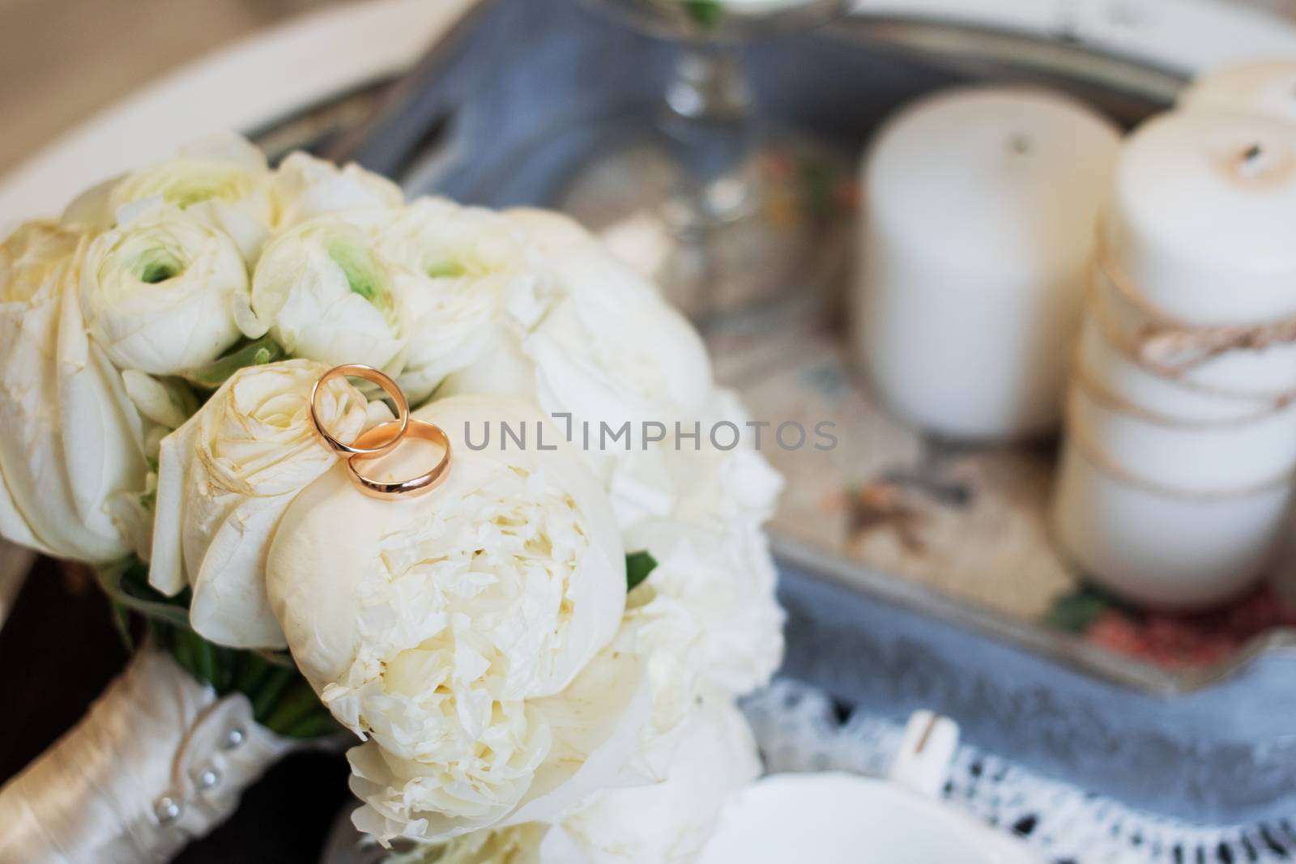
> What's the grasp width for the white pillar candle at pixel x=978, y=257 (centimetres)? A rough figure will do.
~6 centimetres
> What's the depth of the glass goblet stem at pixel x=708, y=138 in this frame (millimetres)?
~621 millimetres
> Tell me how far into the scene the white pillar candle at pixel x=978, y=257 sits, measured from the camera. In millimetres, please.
~529 millimetres
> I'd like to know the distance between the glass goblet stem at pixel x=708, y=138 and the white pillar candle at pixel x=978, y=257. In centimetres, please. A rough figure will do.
~13 centimetres
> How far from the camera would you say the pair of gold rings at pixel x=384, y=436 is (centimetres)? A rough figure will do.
~32 centimetres
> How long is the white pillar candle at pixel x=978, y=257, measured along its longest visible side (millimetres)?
~102 millimetres
